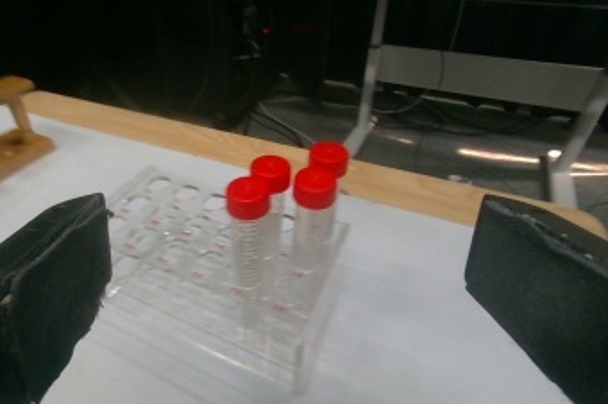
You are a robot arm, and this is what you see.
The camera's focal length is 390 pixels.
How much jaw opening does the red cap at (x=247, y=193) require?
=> 0.019 meters
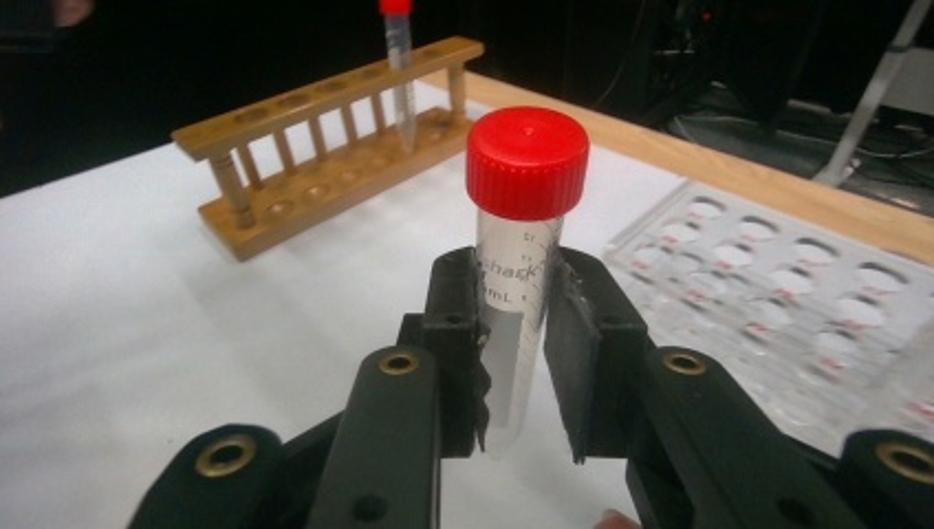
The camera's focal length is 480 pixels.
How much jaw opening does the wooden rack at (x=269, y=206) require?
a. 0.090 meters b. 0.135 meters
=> a
